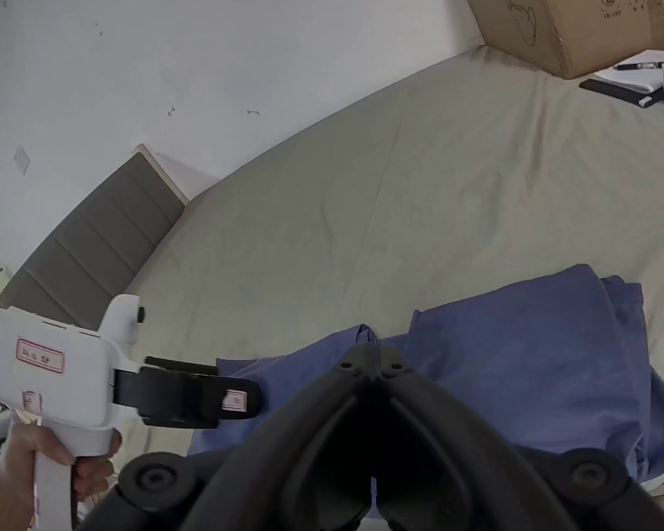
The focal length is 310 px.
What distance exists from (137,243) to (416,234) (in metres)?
1.194

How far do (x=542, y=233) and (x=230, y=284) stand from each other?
497 mm

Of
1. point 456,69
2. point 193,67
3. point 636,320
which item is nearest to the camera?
point 636,320

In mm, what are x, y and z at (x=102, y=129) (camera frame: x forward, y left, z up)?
(1255, 1214, 635)

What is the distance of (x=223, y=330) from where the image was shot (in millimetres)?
470

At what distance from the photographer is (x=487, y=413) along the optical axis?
17.7 centimetres

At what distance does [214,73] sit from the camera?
41.21 inches

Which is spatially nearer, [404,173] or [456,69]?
[404,173]

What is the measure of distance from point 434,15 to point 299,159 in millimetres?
705

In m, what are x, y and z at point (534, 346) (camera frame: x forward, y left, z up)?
(0.186, -0.138, -0.062)

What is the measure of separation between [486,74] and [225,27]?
95.5 cm

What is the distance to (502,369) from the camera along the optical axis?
7.49 inches

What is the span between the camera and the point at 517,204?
1.019 feet

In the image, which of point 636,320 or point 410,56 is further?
point 410,56

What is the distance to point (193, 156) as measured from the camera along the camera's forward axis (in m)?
1.322

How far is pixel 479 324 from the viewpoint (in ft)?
0.764

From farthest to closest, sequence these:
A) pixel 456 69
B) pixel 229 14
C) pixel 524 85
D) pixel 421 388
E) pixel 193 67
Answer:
pixel 193 67 > pixel 229 14 > pixel 456 69 > pixel 524 85 > pixel 421 388

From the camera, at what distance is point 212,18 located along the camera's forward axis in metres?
0.888

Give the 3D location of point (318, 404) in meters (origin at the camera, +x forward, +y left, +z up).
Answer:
(0.079, 0.004, -0.037)

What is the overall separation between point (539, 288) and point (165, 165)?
5.262 feet

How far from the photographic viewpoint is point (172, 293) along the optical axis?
2.282ft

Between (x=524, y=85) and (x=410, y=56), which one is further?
(x=410, y=56)

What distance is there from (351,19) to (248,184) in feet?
2.239
